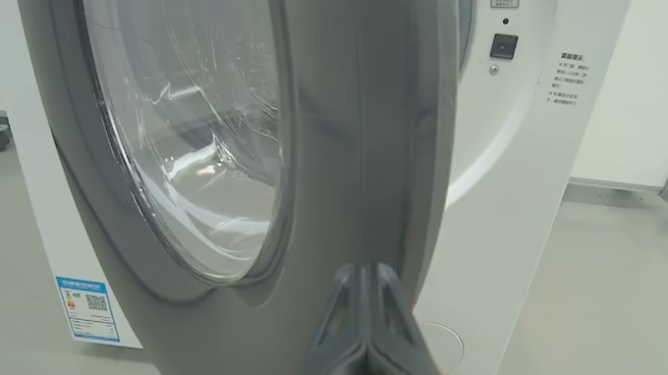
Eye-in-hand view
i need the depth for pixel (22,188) 1064 millimeters.
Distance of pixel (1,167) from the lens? 1150 millimeters.
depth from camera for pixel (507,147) 463 millimeters.
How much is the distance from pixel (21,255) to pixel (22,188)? 270 millimeters.
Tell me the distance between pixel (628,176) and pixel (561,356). 636 millimeters.
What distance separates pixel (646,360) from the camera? 727 millimeters.
